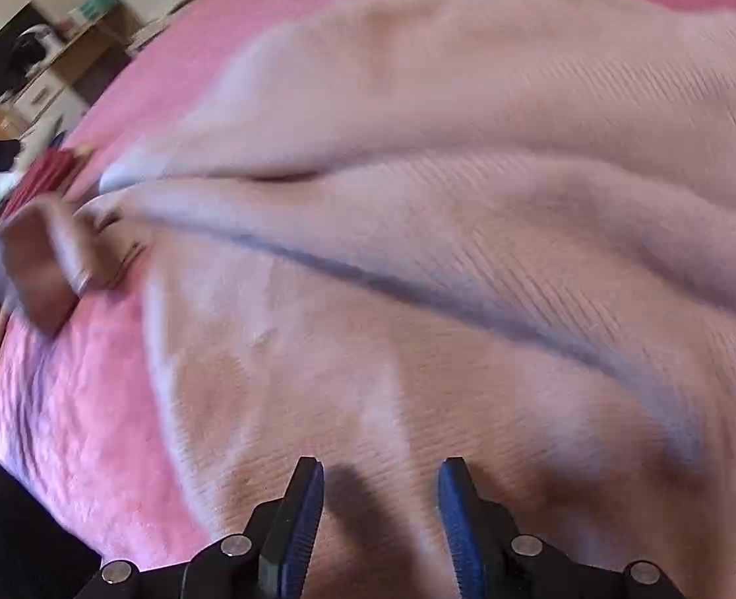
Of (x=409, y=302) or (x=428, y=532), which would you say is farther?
(x=409, y=302)

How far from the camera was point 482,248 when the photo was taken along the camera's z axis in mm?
121

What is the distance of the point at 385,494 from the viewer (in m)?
0.112

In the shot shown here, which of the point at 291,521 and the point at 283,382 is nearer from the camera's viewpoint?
the point at 291,521

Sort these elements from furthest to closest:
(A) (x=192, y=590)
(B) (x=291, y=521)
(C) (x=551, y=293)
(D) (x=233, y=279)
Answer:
(D) (x=233, y=279) → (C) (x=551, y=293) → (B) (x=291, y=521) → (A) (x=192, y=590)

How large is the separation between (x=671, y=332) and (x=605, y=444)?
3.9 cm

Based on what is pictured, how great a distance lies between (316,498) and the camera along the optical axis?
99 millimetres

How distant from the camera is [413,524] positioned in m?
0.105

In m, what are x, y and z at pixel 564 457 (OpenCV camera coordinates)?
(0.056, 0.043, 0.098)

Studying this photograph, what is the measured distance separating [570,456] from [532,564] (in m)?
0.044

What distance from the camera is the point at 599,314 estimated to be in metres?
0.102

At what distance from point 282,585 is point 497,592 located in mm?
42

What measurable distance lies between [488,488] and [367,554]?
0.043 m

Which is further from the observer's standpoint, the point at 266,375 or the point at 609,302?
the point at 266,375

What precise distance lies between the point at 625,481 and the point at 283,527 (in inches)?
3.72

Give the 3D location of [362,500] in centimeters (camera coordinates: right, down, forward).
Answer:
(-0.2, 6.2, 11.4)

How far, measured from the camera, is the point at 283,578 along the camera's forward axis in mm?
63

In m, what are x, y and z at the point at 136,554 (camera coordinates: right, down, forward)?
(-0.119, 0.121, 0.147)

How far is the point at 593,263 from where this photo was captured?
11.1cm

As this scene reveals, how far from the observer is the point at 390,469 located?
0.114 metres

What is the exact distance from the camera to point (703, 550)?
71 mm

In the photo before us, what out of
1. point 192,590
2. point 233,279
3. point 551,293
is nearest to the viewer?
point 192,590

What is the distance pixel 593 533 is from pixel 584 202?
4.10 inches
